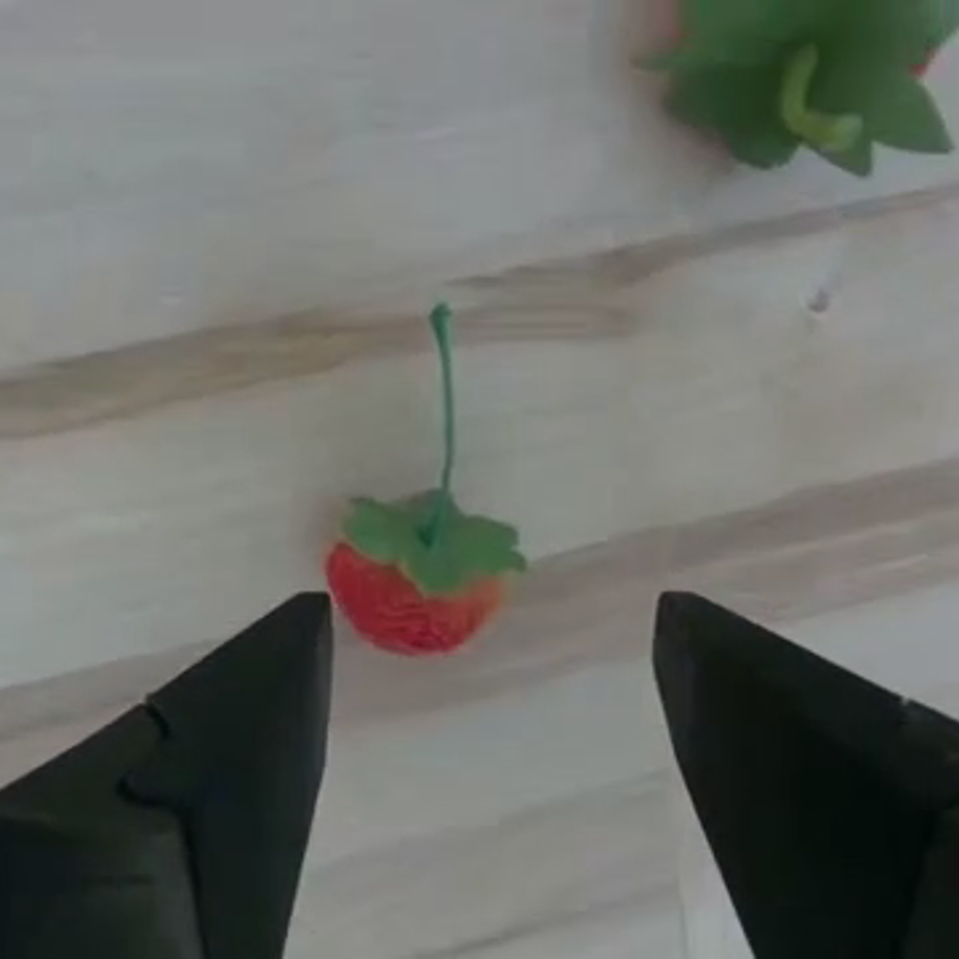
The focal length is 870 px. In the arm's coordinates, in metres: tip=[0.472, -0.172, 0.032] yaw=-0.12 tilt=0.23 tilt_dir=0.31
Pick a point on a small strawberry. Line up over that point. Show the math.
Small strawberry: at (416, 571)
Where the gripper would land: (465, 585)
Gap right in the picture ~ -0.007 m
Gap up in the picture ~ 0.002 m
Picture right, in the arm's axes = (cos(yaw), sin(yaw)) = (cos(-0.12), sin(-0.12)) = (0.993, -0.120)
Picture up, in the arm's axes = (-sin(yaw), cos(yaw)) = (0.120, 0.993)
Move = gap right * picture right + gap up * picture up = -0.007 * (0.993, -0.120) + 0.002 * (0.120, 0.993) = (-0.007, 0.003) m
Target = tip + move = (0.472, -0.172) + (-0.007, 0.003) = (0.465, -0.169) m
Length of the move = sqrt((-0.007)**2 + 0.003**2) = 0.008 m
Lined up already (within 0.02 m)? 0.008 < 0.02, so yes
